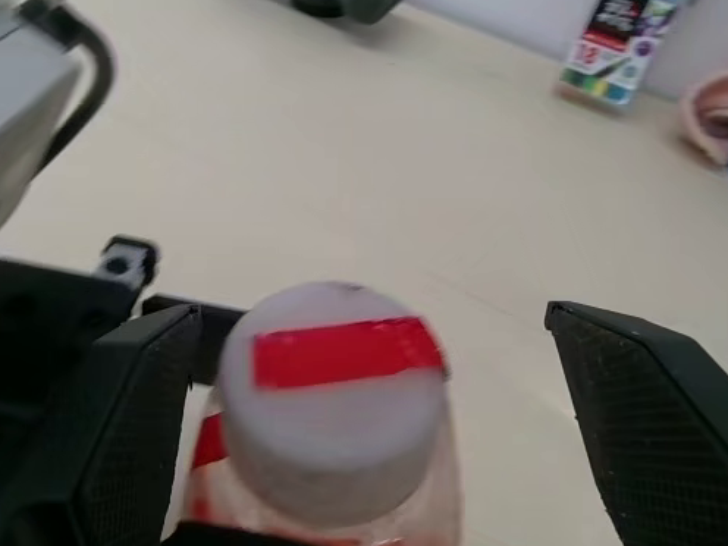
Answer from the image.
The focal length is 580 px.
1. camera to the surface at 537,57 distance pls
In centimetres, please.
62.3 cm or so.
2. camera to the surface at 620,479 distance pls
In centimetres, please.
8.3 cm or so.
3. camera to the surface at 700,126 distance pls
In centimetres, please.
50.2 cm or so.
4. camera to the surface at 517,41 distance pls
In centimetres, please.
64.2 cm or so.
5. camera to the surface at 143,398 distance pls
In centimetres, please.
7.1 cm or so.
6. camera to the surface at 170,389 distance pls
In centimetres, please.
8.2 cm or so.
